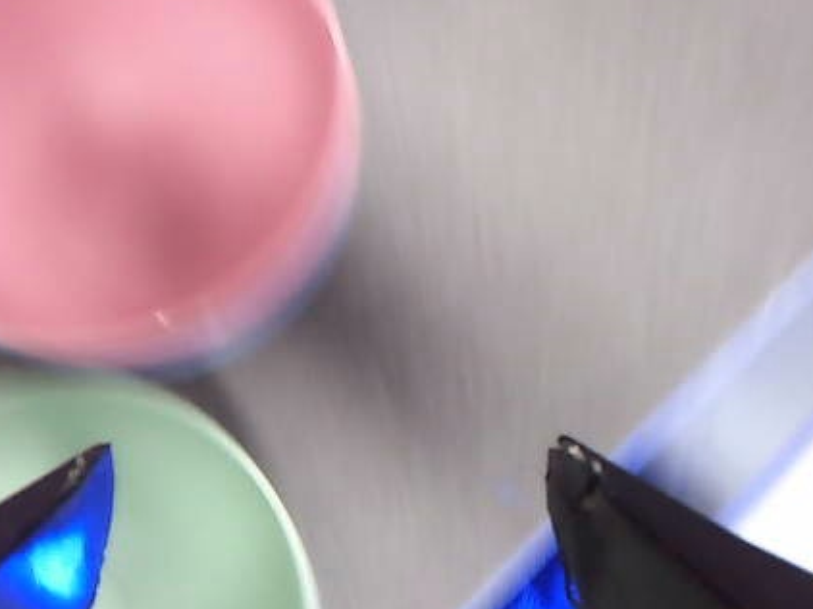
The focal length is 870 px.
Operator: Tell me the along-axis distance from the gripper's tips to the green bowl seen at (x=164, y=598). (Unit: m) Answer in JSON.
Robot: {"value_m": 0.135}
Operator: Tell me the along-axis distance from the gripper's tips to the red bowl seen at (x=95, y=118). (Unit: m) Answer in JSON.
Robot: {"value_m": 0.211}
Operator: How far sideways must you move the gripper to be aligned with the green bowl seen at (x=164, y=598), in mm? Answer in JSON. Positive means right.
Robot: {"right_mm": -58}
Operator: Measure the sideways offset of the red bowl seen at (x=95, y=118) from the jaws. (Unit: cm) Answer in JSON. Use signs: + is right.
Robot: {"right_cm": -8.8}
